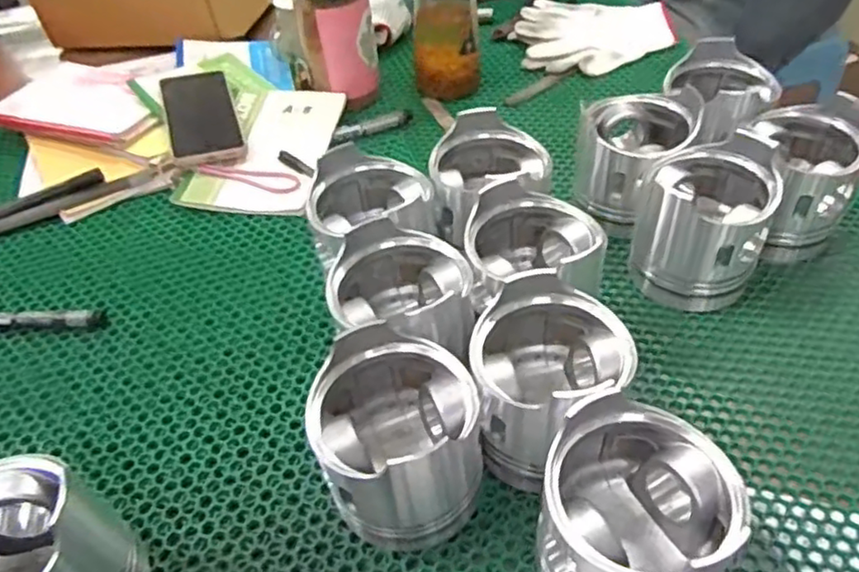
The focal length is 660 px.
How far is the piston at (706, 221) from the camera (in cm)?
54.9
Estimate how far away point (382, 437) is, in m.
0.373
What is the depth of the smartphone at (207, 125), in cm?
74.4
